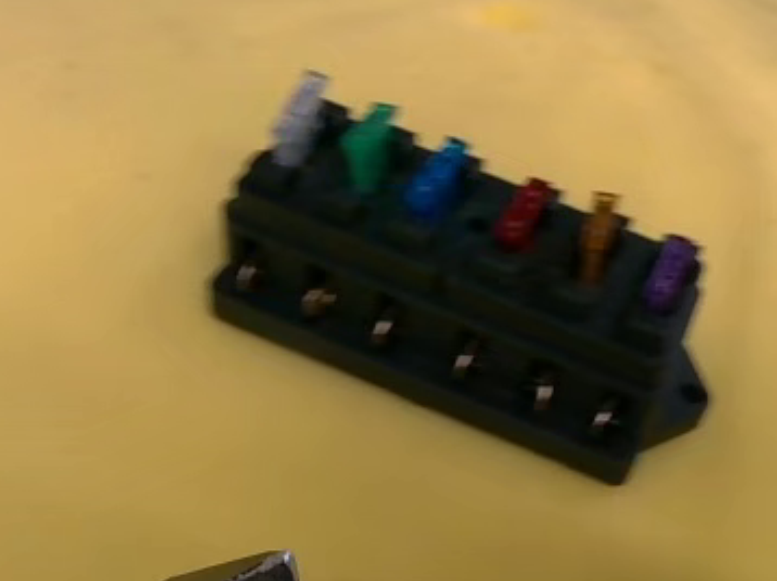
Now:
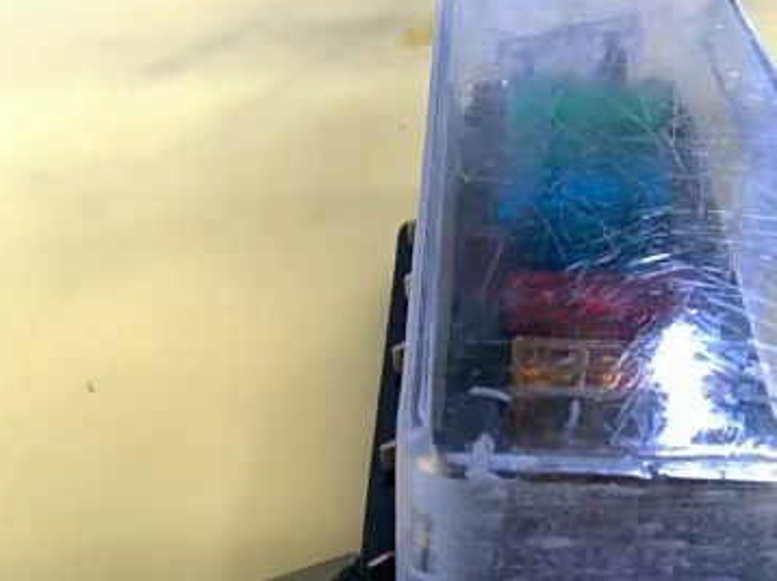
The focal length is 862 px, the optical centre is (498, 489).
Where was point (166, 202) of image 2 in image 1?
[217, 84]
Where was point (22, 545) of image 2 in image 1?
[25, 263]
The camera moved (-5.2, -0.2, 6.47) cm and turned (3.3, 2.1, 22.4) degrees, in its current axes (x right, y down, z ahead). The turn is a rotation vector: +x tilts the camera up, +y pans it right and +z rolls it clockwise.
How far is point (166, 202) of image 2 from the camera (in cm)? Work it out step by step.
Same point in image 1: (217, 84)
Lens distortion: small
Corrected for the turn = (217, 84) rotated by (-3.3, -2.1, -22.4) degrees = (65, 278)
Disparity in x = 65 - 166 = -101 px
Pixels from centre = 65 - 498 = -433 px
Depth = (focal length * move right - pixels from centre * move ahead) / disparity = (862 * (-5.2) - (-433) * 6.47) / (-101) = (-4482.4 - (-2801.51)) / (-101) = -1680.89 / (-101) = 16.6 cm
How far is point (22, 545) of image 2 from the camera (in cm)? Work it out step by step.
Same point in image 1: (25, 263)
Lens distortion: small
Corrected for the turn = (25, 263) rotated by (-3.3, -2.1, -22.4) degrees = (-55, 515)
Disparity in x = -55 - 22 = -77 px
Pixels from centre = -55 - 498 = -553 px
Depth = (focal length * move right - pixels from centre * move ahead) / disparity = (862 * (-5.2) - (-553) * 6.47) / (-77) = (-4482.4 - (-3577.91)) / (-77) = -904.49 / (-77) = 11.7 cm
